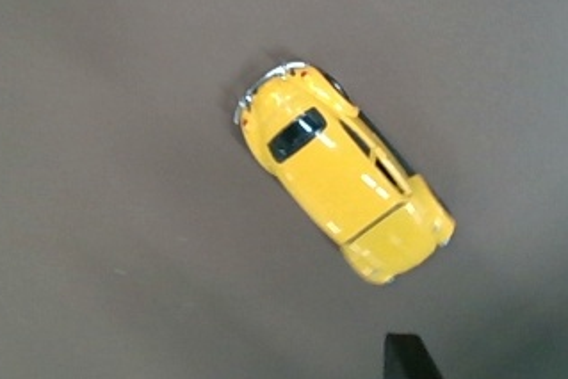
(1) Sanity check: how long is the car really, in m?
Solution: approximately 0.099 m
(2) In the real world, how wide is the car, in m?
Solution: approximately 0.042 m
